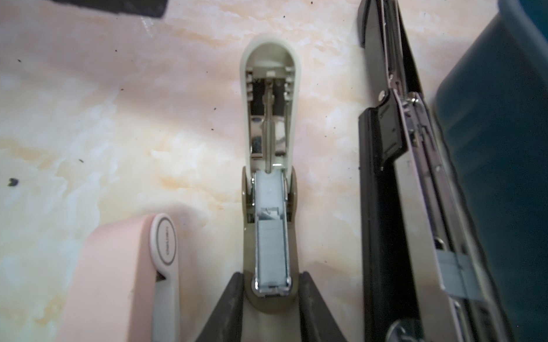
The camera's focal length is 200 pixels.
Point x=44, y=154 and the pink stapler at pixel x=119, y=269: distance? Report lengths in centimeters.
about 11.2 cm
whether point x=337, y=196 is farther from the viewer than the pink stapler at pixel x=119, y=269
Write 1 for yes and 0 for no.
1
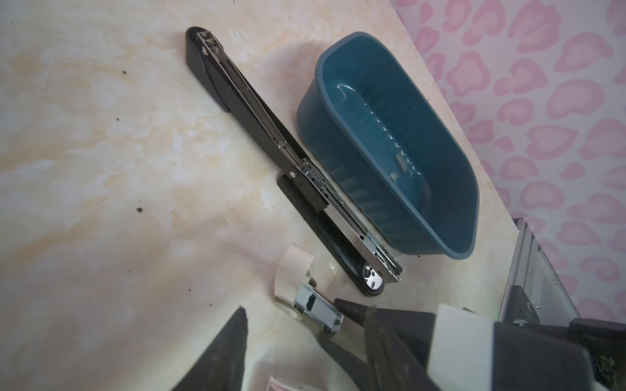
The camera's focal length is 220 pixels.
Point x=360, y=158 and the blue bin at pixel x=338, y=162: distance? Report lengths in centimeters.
about 2.7 cm
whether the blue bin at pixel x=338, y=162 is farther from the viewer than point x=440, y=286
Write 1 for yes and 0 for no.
0
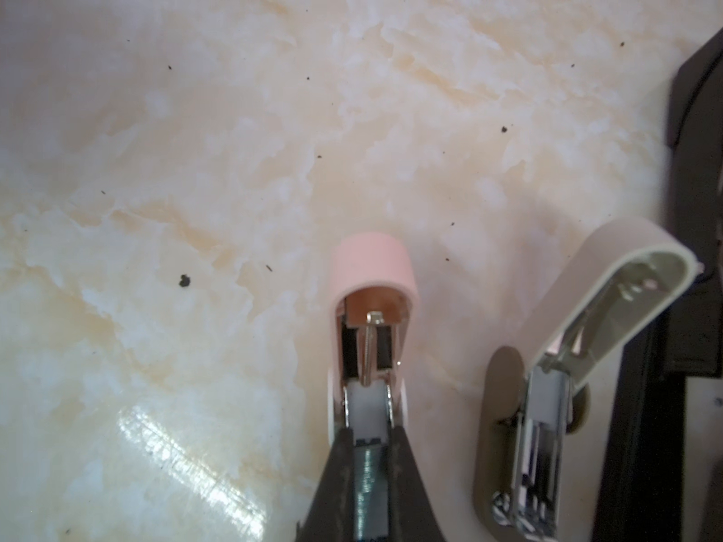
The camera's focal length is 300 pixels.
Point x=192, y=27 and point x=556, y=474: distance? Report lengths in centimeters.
about 25.8 cm
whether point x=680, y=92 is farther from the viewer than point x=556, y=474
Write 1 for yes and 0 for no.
1
